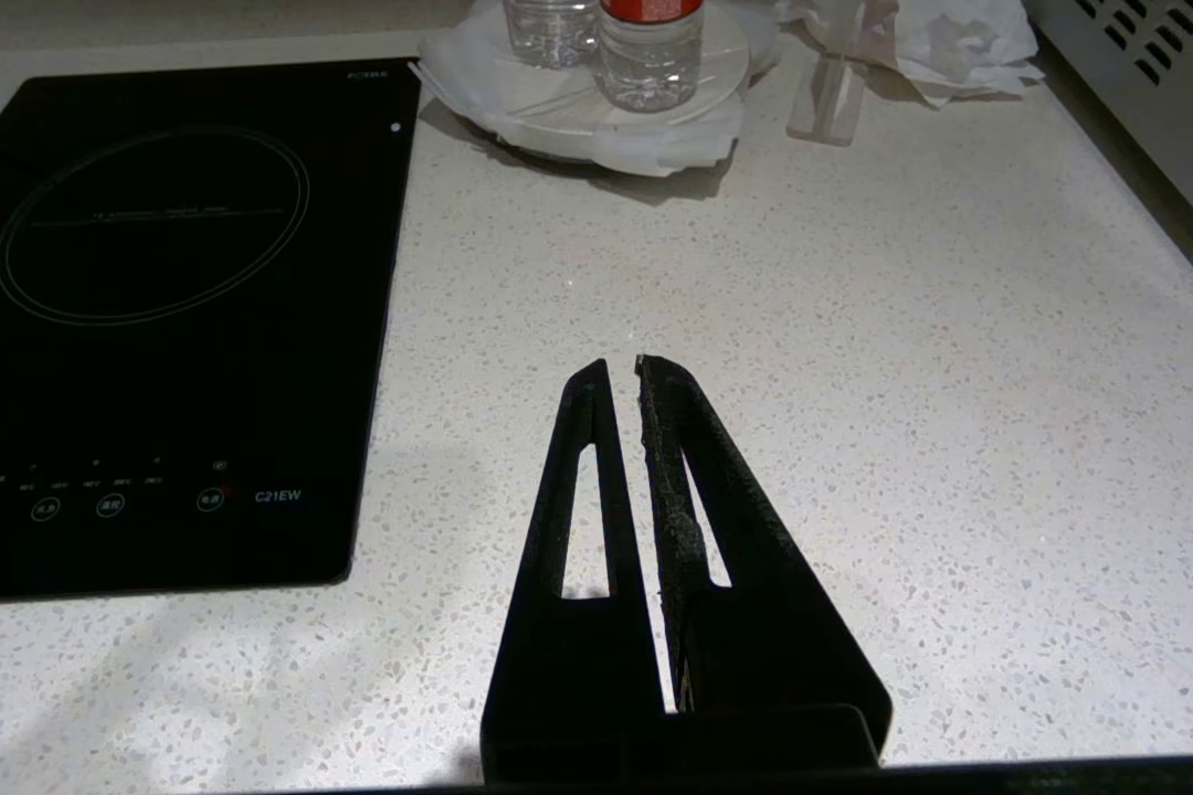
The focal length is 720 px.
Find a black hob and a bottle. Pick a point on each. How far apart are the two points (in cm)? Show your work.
Black hob: at (130, 288), depth ≈ 41.4 cm
Bottle: at (642, 48), depth ≈ 42.7 cm
Offset across the image ≈ 33.3 cm
Depth offset = 42.7 − 41.4 = 1.3 cm
Straight-line distance = √(offset across the image² + depth offset²) = √(33.3² + 1.3²) = 33.3 cm
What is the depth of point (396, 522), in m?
0.33
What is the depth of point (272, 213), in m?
0.45
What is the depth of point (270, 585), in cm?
30.8
